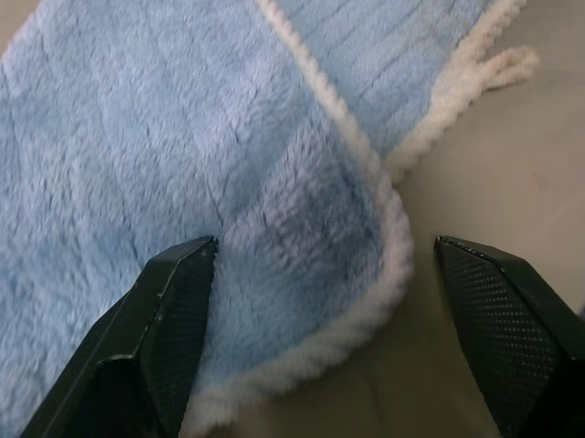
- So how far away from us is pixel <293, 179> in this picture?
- 0.094 metres
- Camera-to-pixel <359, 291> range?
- 0.091 metres
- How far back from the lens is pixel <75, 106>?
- 0.111 metres
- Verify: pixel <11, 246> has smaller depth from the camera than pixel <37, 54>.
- yep
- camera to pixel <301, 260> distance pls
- 0.091 metres
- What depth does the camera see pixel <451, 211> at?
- 0.107 metres
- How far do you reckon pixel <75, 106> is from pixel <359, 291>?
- 0.102 metres
